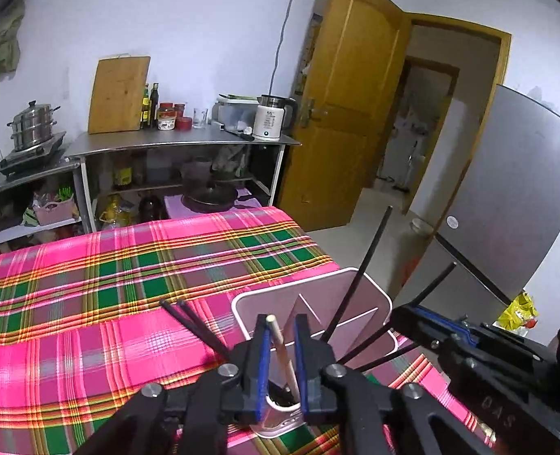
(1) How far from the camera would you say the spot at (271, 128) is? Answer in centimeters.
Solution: 120.7
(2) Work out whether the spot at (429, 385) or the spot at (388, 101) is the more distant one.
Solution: spot at (388, 101)
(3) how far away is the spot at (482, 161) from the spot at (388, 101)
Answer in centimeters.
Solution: 114.8
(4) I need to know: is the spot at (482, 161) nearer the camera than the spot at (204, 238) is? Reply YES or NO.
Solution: NO
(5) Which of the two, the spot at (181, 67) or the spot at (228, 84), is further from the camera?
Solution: spot at (228, 84)
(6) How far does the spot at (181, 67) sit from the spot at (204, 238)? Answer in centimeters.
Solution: 125.8
